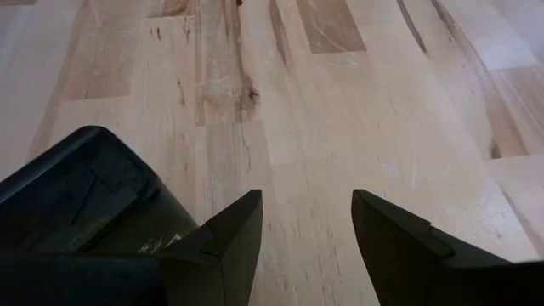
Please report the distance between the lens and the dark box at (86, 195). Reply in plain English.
Approximately 68 millimeters.
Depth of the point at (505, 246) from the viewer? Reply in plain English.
Its depth is about 144 millimeters.
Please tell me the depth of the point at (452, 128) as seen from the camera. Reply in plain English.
I'd estimate 180 millimeters.
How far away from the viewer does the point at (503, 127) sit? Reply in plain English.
It's 182 millimeters away.
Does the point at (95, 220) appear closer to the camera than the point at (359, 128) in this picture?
yep
